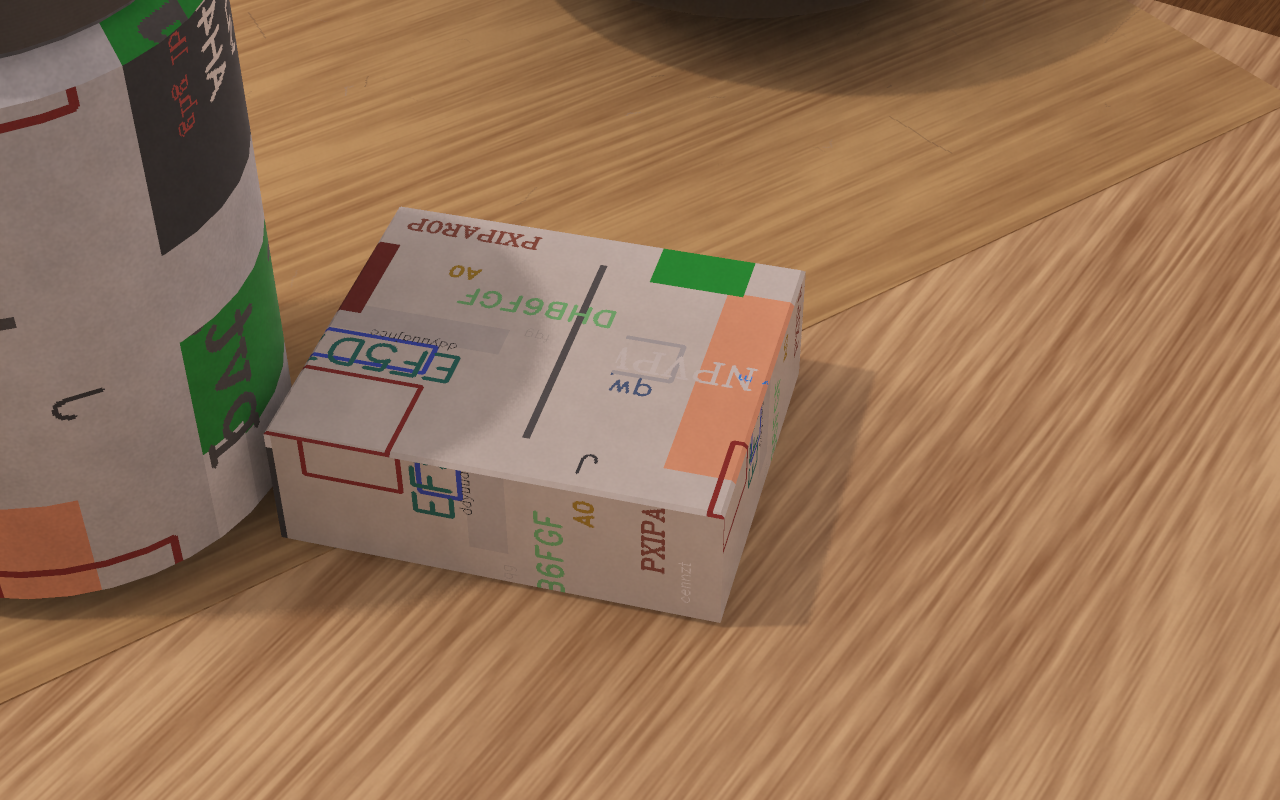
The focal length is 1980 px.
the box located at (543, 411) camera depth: 374 millimeters
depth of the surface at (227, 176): 347 millimeters
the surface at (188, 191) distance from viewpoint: 335 millimeters
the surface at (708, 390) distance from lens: 379 millimeters
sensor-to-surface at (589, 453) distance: 366 millimeters
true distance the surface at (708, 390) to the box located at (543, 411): 32 millimeters
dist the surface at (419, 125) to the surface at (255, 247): 139 millimeters
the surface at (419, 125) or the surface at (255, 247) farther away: the surface at (419, 125)
